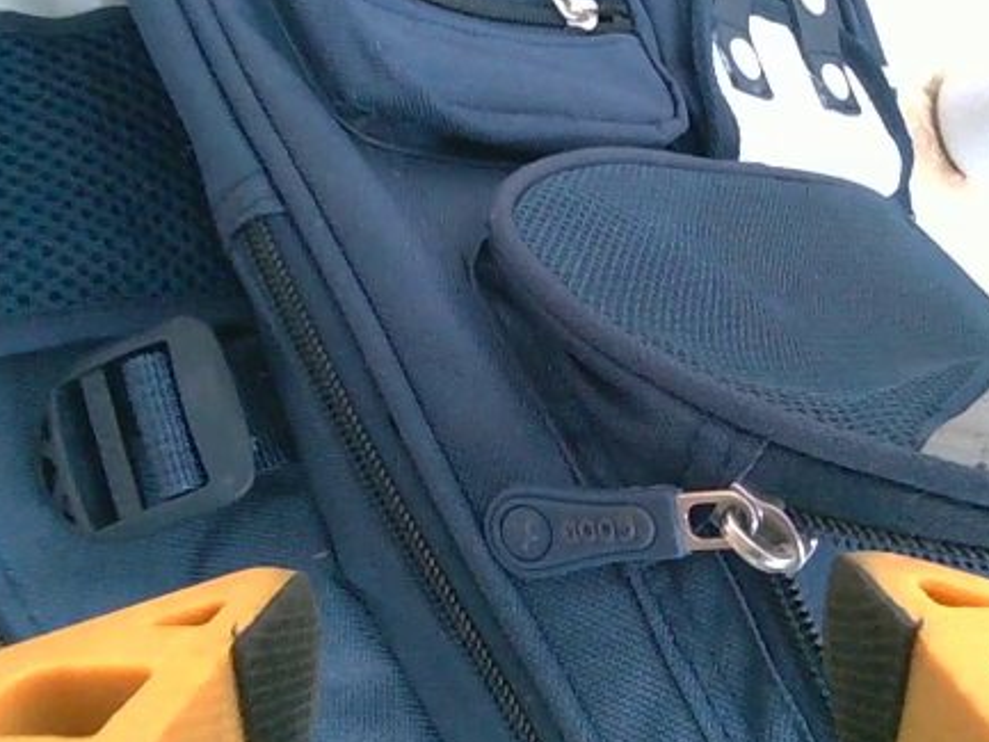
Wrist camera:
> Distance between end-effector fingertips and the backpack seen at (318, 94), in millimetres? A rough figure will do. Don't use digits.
One hundred five millimetres.
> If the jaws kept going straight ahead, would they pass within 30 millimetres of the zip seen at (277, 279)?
Nope.
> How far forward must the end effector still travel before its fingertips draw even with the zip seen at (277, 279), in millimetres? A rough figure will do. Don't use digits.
Sixty-seven millimetres.
